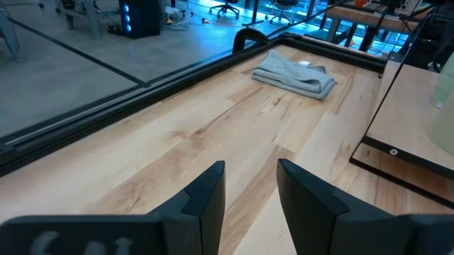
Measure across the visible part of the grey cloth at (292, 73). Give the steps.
Actual size ≈ 15.8 cm
Edge pixels: (261, 63), (331, 87)
Size in pixels = sqrt((331 - 261)^2 + (87 - 63)^2) = 74 px
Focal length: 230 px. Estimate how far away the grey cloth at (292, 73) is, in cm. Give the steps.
Depth = focal length * actual size / size in pixels = 230 * 15.8 / 74 = 49.1 cm
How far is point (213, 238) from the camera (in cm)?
7.4
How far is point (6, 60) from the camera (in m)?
2.239
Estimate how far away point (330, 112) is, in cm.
40.9
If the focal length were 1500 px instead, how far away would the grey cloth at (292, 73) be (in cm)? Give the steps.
Depth = focal length * actual size / size in pixels = 1500 * 15.8 / 74 = 320.3 cm
